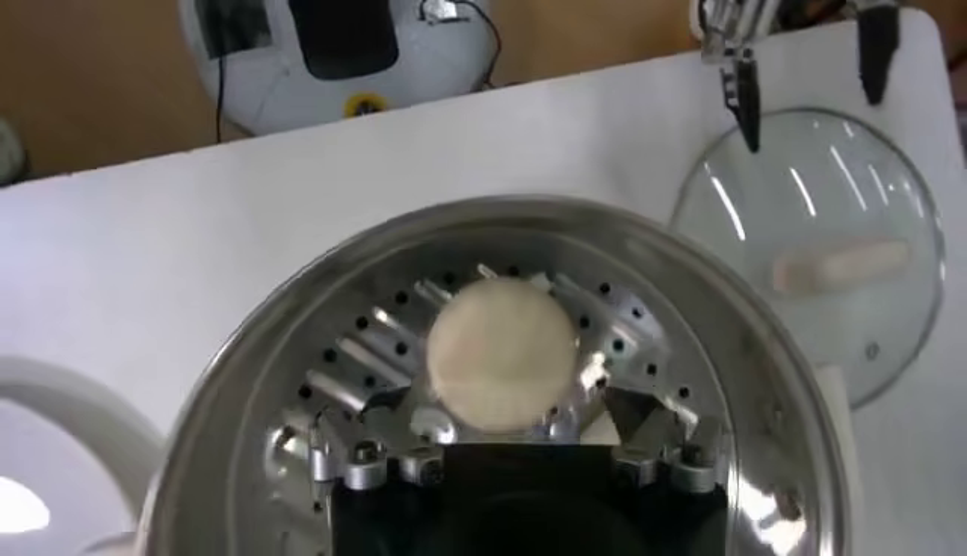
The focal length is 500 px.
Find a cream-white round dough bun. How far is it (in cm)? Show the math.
Position in the image: (502, 345)
Edges: (447, 407), (554, 301)
Span in pixels = sqrt((554 - 447)^2 + (407 - 301)^2) = 151 px
Actual span: about 7.6 cm
Distance from the camera = focal length * actual span / span in pixels = 500 * 7.6 / 151 = 25.2 cm
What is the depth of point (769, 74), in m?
0.464
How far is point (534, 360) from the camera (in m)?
0.245
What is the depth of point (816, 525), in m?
0.233
